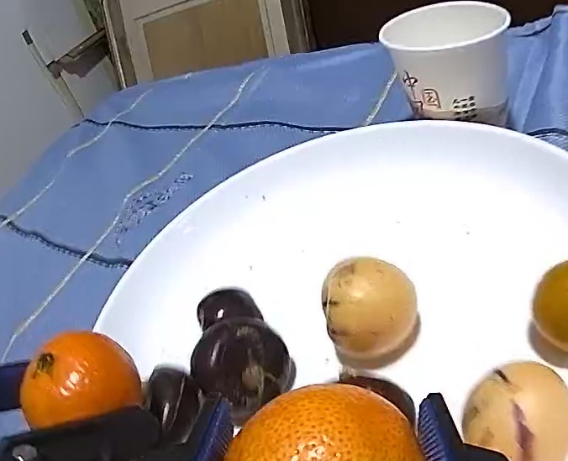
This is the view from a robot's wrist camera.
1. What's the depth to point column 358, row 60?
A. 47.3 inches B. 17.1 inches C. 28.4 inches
B.
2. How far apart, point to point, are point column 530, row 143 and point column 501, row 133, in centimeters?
1.8 centimeters
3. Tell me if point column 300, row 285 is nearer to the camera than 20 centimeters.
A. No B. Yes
A.
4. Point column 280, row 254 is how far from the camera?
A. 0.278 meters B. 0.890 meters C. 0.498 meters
A.
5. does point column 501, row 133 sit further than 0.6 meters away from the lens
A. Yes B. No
B.
